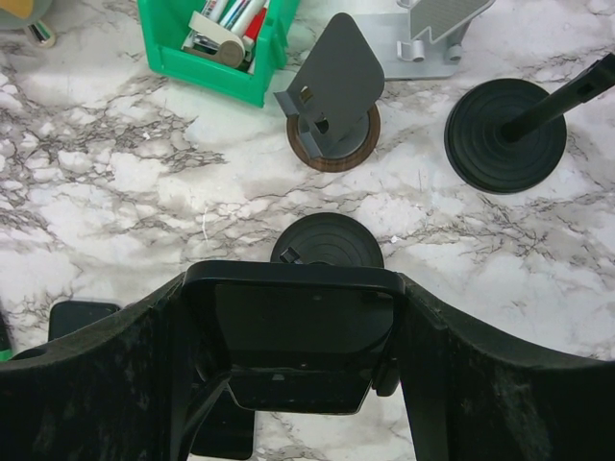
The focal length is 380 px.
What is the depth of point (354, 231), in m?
0.37
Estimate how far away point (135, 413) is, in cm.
8.8
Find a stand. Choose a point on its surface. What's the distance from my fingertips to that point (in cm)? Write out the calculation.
Where the fingertips would meet: at (295, 282), depth ≈ 14.9 cm
Stand: at (504, 136), depth ≈ 35.3 cm
Forward = object depth - fingertip depth = 35.3 - 14.9 = 20.4 cm
Right of the fingertips ≈ 19.0 cm
Down from the fingertips ≈ -11.1 cm
Straight-line distance = √(forward² + right² + down²) = √(20.4² + 19.0² + (-11.1)²) = 30.0 cm
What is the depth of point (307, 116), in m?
0.33
